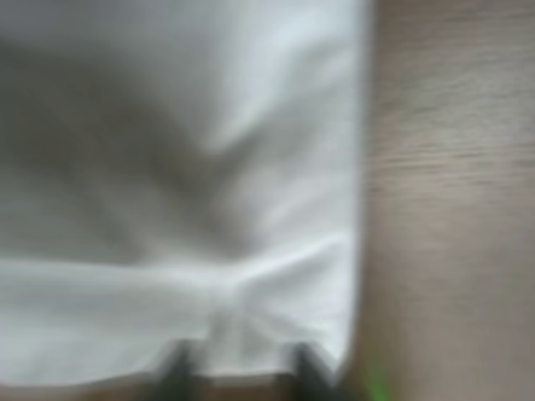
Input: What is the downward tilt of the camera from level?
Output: 49°
